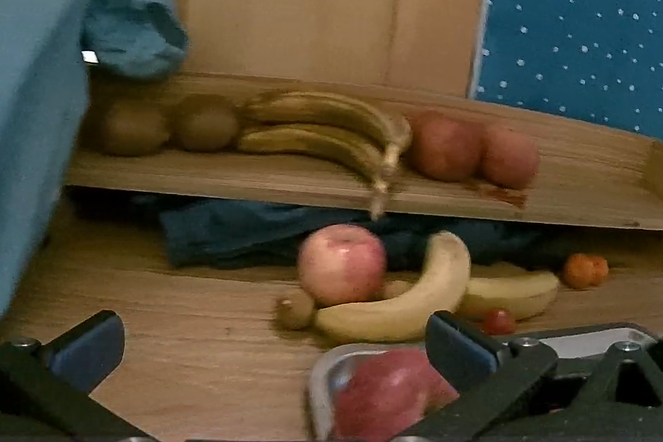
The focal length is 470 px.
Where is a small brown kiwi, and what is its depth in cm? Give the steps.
Pixel: (205, 120)
Edges: (172, 123), (239, 123)
Apparent size = 239 - 172 = 67 px
Real size ≈ 5.8 cm
Depth = focal length × real size / apparent size = 470 × 5.8 / 67 = 40.7 cm
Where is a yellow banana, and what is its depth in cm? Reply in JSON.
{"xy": [388, 319], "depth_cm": 28.2}
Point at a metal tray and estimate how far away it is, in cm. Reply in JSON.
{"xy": [333, 371], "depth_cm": 25.4}
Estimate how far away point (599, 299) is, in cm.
35.4
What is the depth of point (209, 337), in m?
0.289
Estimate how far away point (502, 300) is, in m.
0.313
